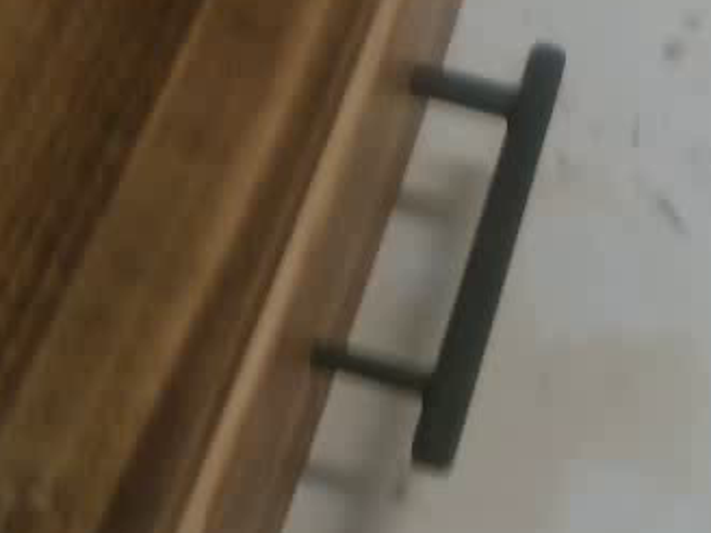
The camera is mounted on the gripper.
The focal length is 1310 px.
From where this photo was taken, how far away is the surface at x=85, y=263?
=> 37.6 cm
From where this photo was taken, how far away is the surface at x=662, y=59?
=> 59.3 cm
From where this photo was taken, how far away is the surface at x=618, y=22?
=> 60.5 cm
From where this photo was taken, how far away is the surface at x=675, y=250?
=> 53.7 cm
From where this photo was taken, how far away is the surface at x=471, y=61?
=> 59.3 cm
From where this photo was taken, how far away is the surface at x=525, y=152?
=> 47.5 cm
